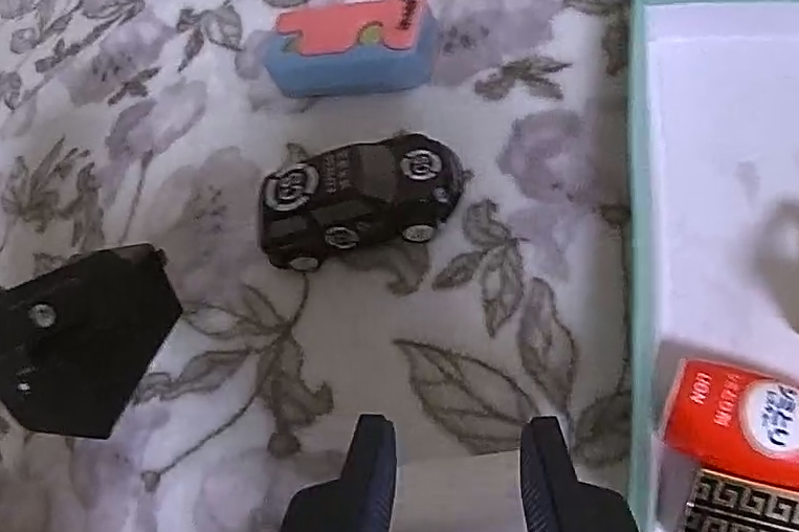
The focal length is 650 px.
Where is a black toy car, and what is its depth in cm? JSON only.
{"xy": [360, 195], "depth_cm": 20.3}
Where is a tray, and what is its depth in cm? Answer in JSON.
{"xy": [784, 95], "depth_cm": 19.3}
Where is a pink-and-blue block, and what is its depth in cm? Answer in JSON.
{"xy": [377, 44], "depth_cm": 23.6}
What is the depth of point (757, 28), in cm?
20.1
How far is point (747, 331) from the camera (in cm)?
17.0
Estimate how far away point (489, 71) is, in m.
0.236
